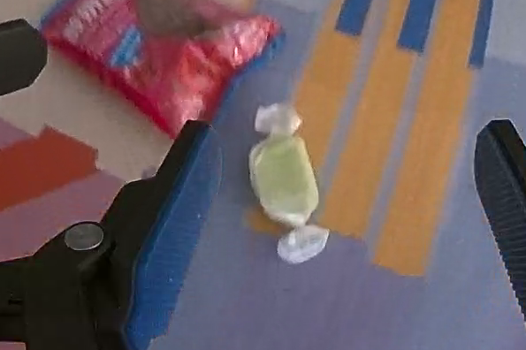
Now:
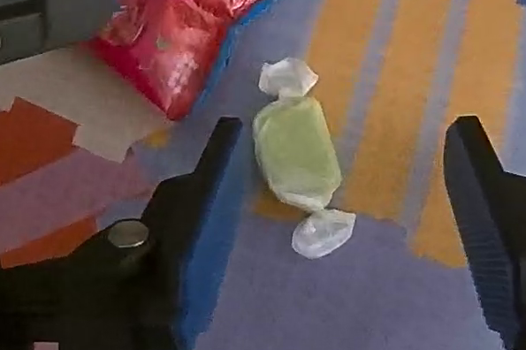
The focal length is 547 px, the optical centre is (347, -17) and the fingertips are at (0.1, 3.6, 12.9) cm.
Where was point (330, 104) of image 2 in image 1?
[312, 142]
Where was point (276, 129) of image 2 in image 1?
[267, 160]
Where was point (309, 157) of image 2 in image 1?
[294, 183]
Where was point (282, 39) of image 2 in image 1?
[274, 88]
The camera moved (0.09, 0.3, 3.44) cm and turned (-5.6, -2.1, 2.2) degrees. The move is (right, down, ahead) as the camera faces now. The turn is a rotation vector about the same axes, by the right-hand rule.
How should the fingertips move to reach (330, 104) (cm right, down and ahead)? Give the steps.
Same point in image 1: (312, 142)
Lens distortion: too large to triangulate
Depth by eye ~ 14.0 cm
Right of the camera = (x - centre x) * depth / focal length = (330 - 347) * 14.0 / 547 = -0.4 cm
Down from the camera = (y - centre y) * depth / focal length = (104 - (-17)) * 14.0 / 547 = 3.1 cm
From the fingertips = (right, down, depth) - fingertips = (-0.4, 3.1, 14.0) - (0.1, 3.6, 12.9) = (-0.5, -0.5, 1.1) cm
Between the fingers? maybe
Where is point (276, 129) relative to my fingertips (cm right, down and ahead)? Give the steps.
Same point in image 1: (267, 160)
Lens distortion: too large to triangulate
Depth by eye ~ 12.6 cm
Right of the camera ~ -1.7 cm
Down from the camera ~ 3.5 cm
From the fingertips = (right, down, depth) - fingertips = (-1.7, 3.5, 12.6) - (0.1, 3.6, 12.9) = (-1.8, -0.1, -0.3) cm
Between the fingers? yes
